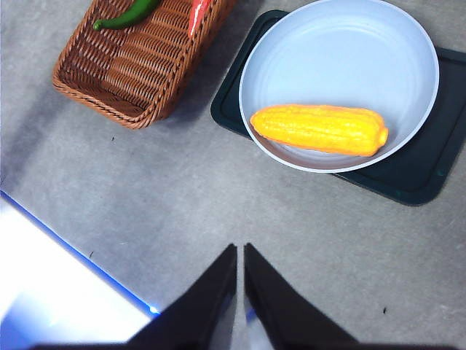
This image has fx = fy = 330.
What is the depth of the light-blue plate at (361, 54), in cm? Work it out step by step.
Actual span ≈ 19.4 cm
Edges: (239, 86), (437, 86)
Apparent span = 437 - 239 = 198 px
Depth = focal length * actual span / apparent span = 330 * 19.4 / 198 = 32.3 cm
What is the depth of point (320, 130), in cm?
30.7
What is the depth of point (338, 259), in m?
0.323
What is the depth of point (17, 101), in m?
0.550
